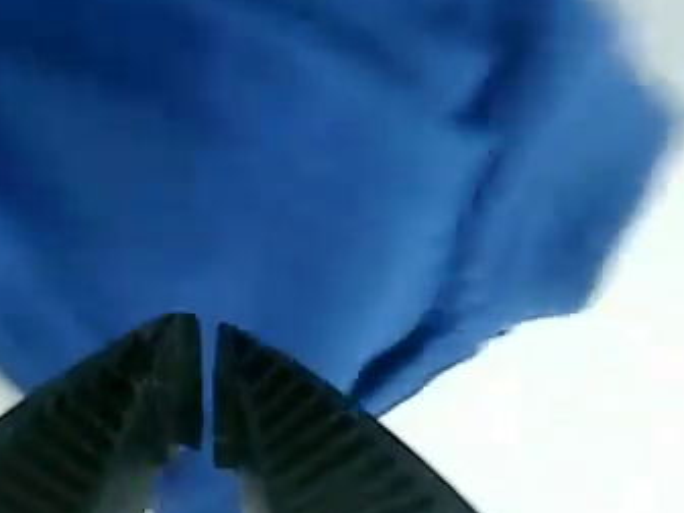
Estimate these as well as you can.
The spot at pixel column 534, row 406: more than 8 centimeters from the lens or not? Yes
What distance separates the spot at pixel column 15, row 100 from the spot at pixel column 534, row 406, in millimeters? Roughly 116 millimeters
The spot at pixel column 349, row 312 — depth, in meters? Roughly 0.173 meters
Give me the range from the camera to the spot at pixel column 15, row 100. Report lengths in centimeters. Roughly 15.3 centimeters
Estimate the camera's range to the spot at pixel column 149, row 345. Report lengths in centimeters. Roughly 12.2 centimeters
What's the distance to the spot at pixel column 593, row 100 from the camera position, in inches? Roughly 6.8 inches
